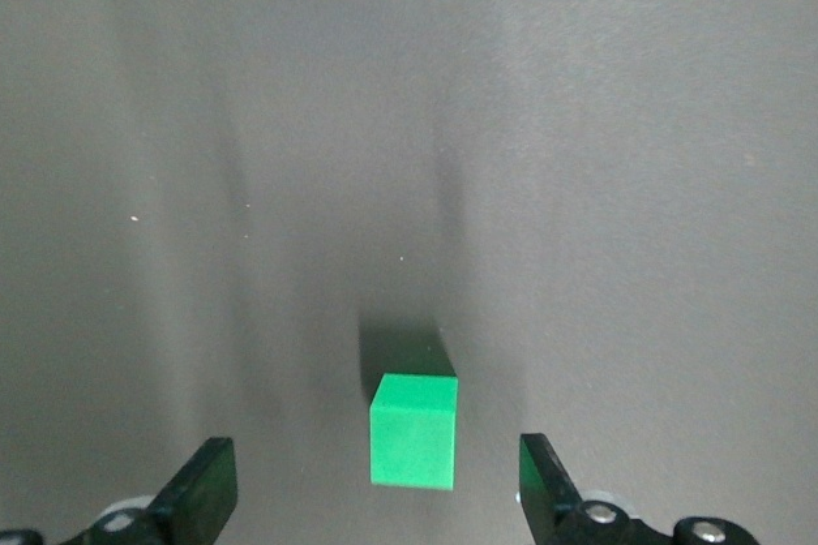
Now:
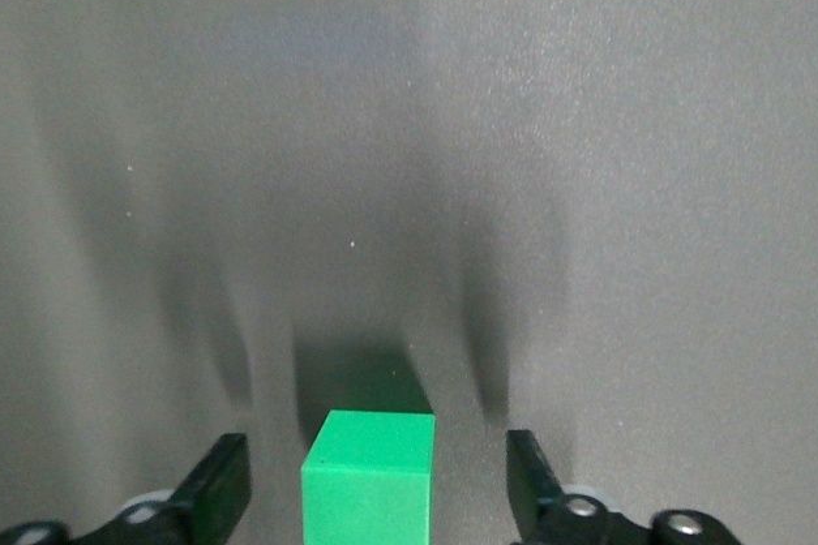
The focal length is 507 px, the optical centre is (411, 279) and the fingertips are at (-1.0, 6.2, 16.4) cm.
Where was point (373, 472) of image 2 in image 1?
[416, 412]
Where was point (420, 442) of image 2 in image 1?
[448, 395]
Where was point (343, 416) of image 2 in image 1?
[394, 377]
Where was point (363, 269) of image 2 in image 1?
[408, 275]
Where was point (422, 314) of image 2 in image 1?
[449, 307]
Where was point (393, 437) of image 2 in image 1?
[429, 391]
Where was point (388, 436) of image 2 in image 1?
[426, 390]
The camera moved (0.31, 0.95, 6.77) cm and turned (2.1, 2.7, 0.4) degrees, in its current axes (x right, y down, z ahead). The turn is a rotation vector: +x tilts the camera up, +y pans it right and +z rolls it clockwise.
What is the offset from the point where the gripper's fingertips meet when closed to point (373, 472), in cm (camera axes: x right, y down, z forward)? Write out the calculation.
Match in image 1: (416, 412)
Lens distortion: small
With the camera's turn undone = (416, 412) rotated by (-2.1, -2.7, -0.4) degrees = (393, 432)
Shift in y = 432 - 472 = -40 px
Pixels from centre = 432 - 279 = 153 px
Depth = (focal length × move down - pixels from centre × move ahead) / shift = (507 × 0.95 - 153 × 6.77) / (-40) = (481.65 - 1035.81) / (-40) = -554.16 / (-40) = 13.9 cm
Right of the camera = (x - centre x) × depth / focal length = (373 - 411) × 13.9 / 507 = -1.0 cm
Down from the camera = (y - centre y) × depth / focal length = (472 - 279) × 13.9 / 507 = 5.3 cm
From the fingertips = (right, down, depth) - fingertips = (-1.0, 5.3, 13.9) - (-1.0, 6.2, 16.4) = (0.0, -0.9, -2.5) cm
Would closing now pinch that exact spot? maybe
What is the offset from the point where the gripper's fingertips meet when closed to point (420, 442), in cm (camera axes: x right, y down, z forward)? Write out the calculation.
Match in image 1: (448, 395)
Lens distortion: small
With the camera's turn undone = (448, 395) rotated by (-2.1, -2.7, -0.4) degrees = (425, 414)
Shift in y = 414 - 442 = -28 px
Pixels from centre = 414 - 279 = 135 px
Depth = (focal length × move down - pixels from centre × move ahead) / shift = (507 × 0.95 - 135 × 6.77) / (-28) = (481.65 - 913.95) / (-28) = -432.3 / (-28) = 15.4 cm
Right of the camera = (x - centre x) × depth / focal length = (420 - 411) × 15.4 / 507 = 0.3 cm
Down from the camera = (y - centre y) × depth / focal length = (442 - 279) × 15.4 / 507 = 5.0 cm
From the fingertips = (right, down, depth) - fingertips = (0.3, 5.0, 15.4) - (-1.0, 6.2, 16.4) = (1.3, -1.2, -1.0) cm
Would closing now pinch that exact spot? maybe
